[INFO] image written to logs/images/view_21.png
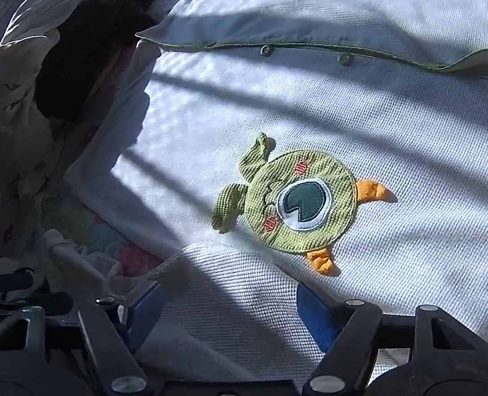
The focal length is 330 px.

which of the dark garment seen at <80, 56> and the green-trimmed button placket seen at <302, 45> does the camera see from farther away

The dark garment is farther.

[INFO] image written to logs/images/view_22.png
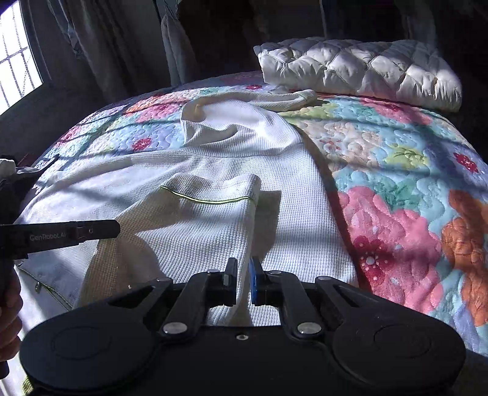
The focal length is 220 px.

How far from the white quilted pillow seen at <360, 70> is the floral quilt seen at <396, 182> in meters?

The distance is about 0.318 metres.

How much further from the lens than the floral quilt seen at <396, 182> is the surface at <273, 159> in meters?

The surface at <273, 159> is 0.065 metres farther back.

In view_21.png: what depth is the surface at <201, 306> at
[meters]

Approximately 0.298 metres.

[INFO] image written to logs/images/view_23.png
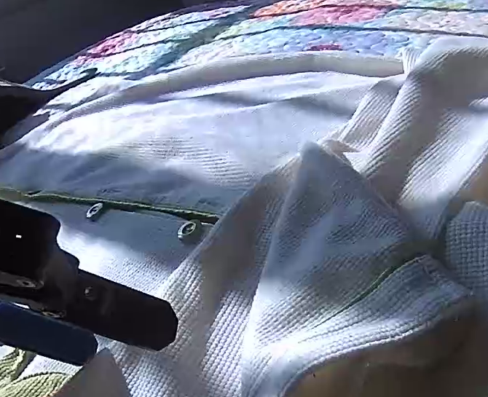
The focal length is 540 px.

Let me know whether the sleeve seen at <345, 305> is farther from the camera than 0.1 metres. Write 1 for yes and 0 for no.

1

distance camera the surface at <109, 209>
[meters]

I'd say 0.390 metres.

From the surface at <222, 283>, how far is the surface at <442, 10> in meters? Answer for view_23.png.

About 0.580 metres apart.

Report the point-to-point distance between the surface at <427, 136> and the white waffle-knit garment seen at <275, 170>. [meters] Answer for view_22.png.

They're about 0.278 metres apart.

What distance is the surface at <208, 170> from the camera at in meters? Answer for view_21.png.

I'd estimate 0.362 metres.

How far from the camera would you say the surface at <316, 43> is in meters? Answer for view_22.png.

0.448 metres from the camera.

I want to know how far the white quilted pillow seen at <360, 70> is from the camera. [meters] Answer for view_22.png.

Looks like 0.367 metres.

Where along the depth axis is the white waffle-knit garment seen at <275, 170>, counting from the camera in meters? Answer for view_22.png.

Depth: 0.264 metres.

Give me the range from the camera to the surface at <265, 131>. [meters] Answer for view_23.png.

It's roughly 0.418 metres from the lens.

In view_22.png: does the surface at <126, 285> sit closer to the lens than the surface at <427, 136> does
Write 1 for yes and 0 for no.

1

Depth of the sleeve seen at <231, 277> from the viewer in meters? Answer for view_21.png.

It's about 0.274 metres away.

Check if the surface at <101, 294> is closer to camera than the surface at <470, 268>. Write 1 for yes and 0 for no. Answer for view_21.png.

0

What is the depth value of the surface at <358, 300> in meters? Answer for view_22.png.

Somewhere near 0.071 metres.

